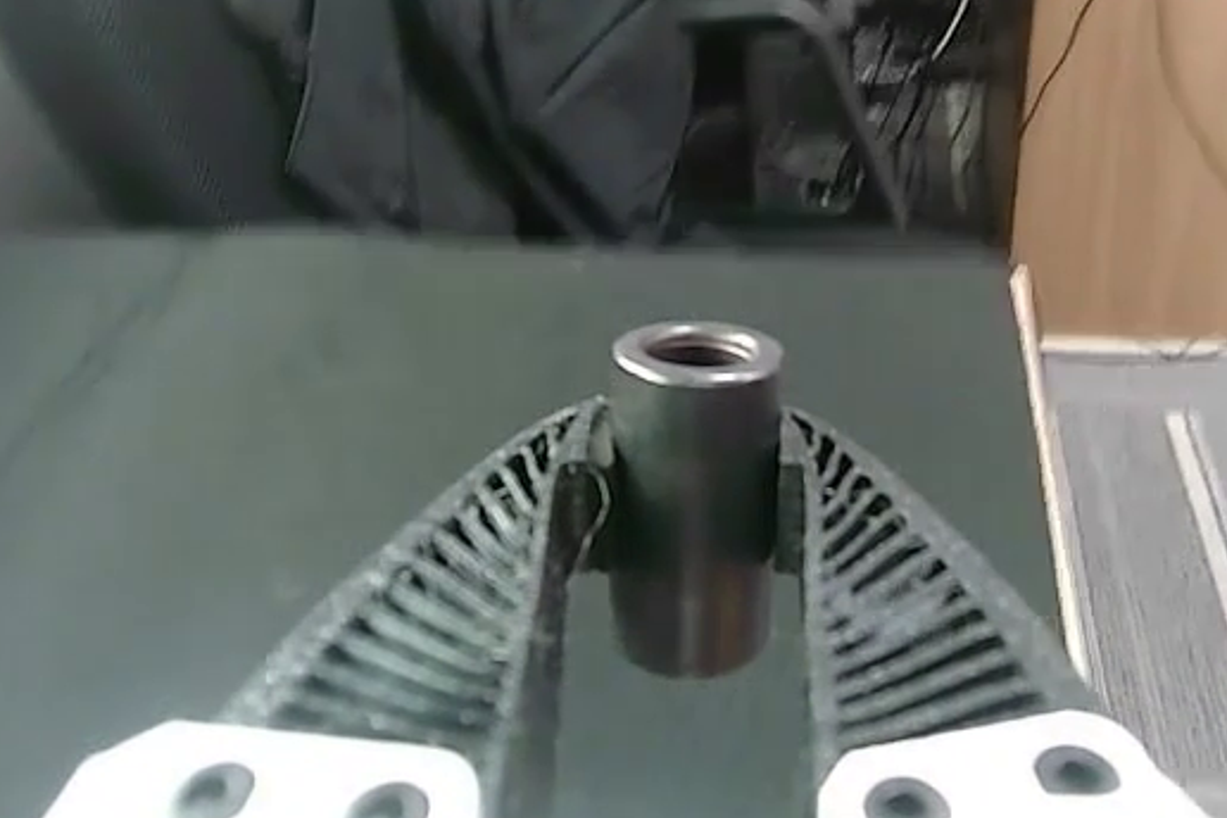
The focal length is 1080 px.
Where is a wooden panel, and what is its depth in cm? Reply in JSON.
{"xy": [1199, 15], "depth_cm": 97.9}
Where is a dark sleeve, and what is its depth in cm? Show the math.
Position in the image: (695, 536)
Opposite edges: (670, 676), (707, 321)
Span in the image = √((707 - 670)² + (676 - 321)²) = 357 px
Real span ≈ 4.1 cm
Depth = focal length · real span / span in the image = 1080 · 4.1 / 357 = 12.4 cm
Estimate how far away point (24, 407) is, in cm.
34.1
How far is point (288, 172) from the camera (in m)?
0.614
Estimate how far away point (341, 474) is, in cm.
30.8
